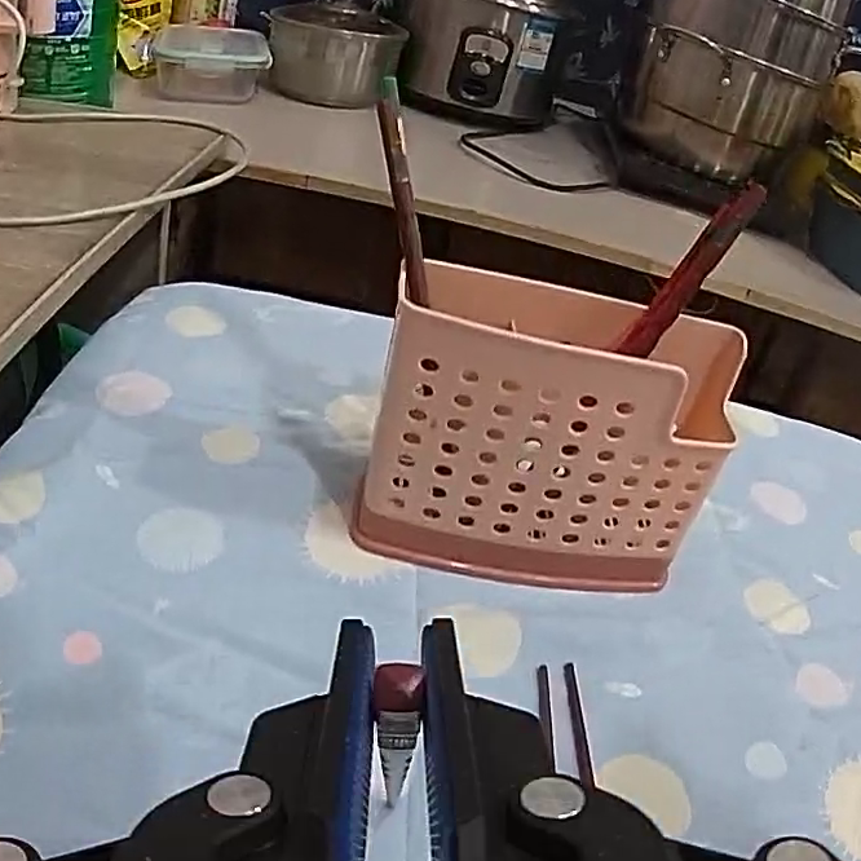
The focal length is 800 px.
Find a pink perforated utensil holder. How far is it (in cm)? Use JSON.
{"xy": [534, 455], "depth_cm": 38.2}
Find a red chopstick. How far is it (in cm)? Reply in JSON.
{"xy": [734, 216], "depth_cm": 36.8}
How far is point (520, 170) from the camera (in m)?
0.912
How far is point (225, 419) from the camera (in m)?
0.489
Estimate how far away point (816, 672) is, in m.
0.401
